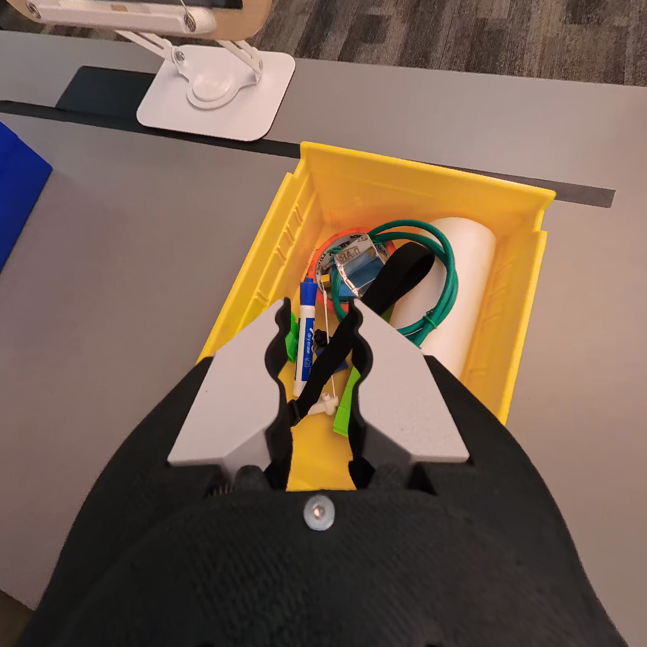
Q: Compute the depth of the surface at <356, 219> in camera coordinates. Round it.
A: roughly 31 cm
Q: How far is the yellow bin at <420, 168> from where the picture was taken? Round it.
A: roughly 23 cm
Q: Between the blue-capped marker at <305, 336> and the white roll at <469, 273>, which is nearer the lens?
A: the white roll
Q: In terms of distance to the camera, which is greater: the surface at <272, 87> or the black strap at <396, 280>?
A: the surface at <272, 87>
